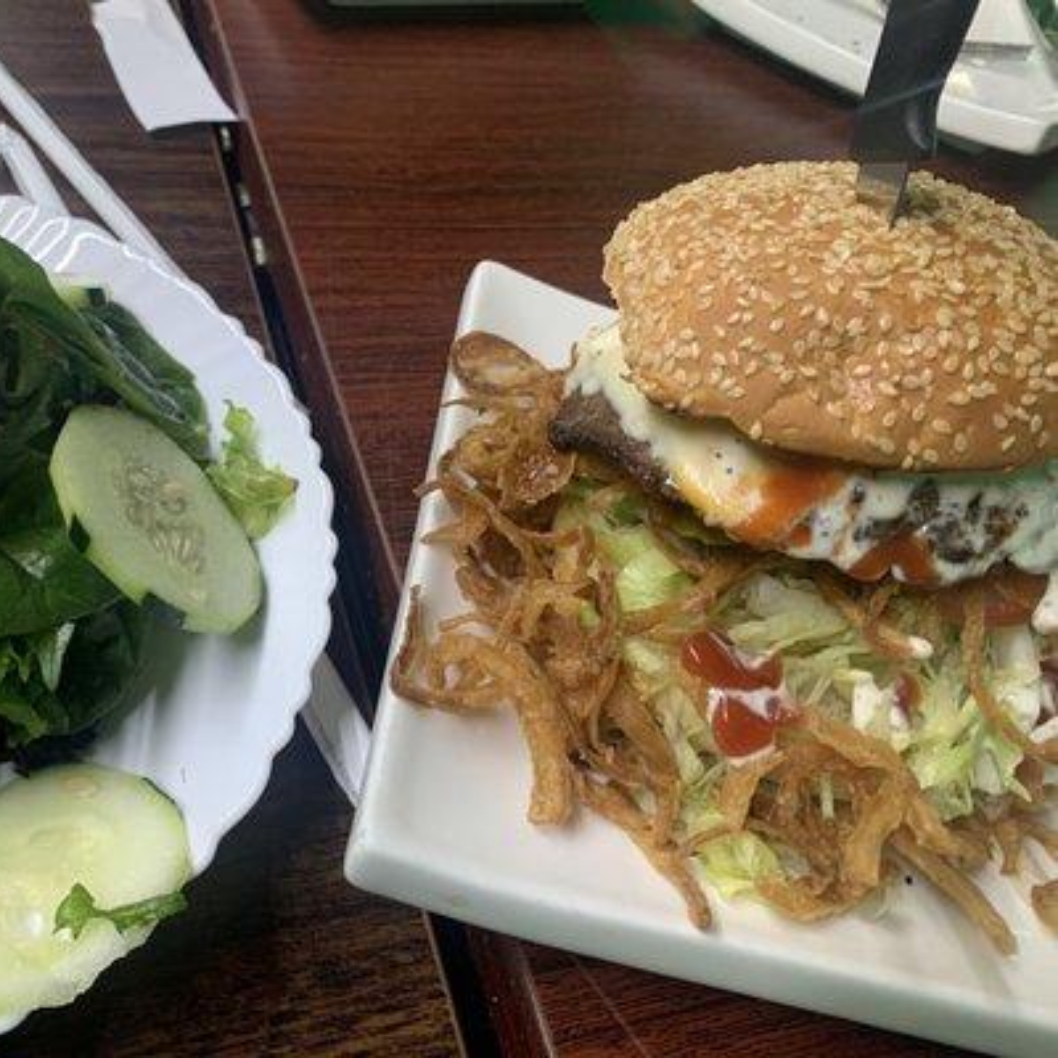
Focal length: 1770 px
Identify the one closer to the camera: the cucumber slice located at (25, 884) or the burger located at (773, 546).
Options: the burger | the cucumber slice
the cucumber slice

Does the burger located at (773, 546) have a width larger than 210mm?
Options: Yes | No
No

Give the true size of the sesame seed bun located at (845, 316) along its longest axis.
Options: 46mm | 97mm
97mm

